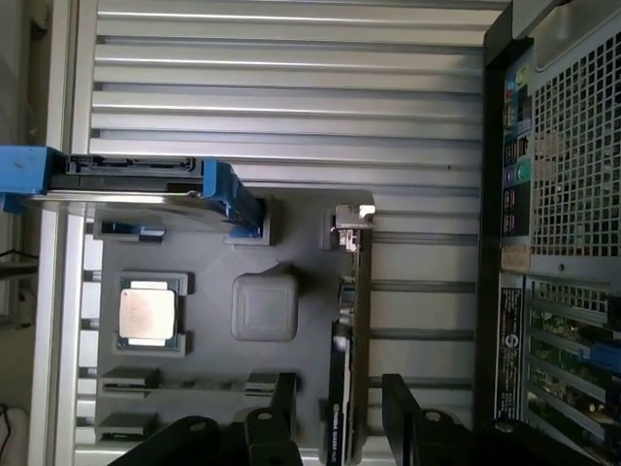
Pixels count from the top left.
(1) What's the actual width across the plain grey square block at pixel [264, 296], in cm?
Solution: 2.8 cm
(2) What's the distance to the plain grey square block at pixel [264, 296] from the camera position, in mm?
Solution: 165 mm
